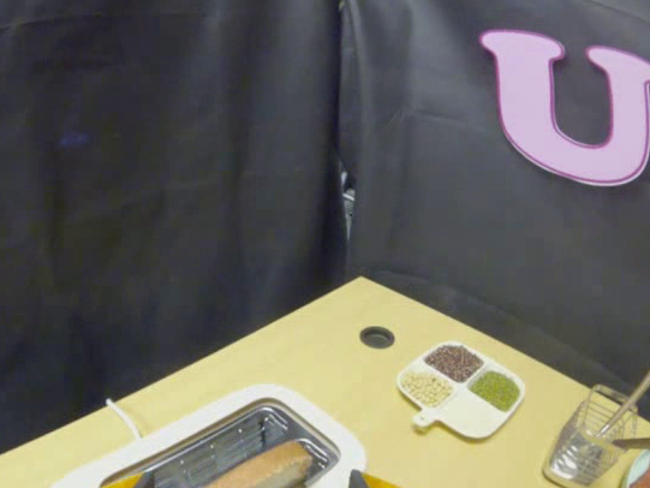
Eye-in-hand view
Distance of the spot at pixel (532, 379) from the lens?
20.3 in

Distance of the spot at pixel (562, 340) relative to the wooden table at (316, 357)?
19.4 in

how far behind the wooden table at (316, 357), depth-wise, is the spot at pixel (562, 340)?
3.6 in

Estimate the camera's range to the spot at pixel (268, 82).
29.5 in

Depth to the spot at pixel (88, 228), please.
22.2 in

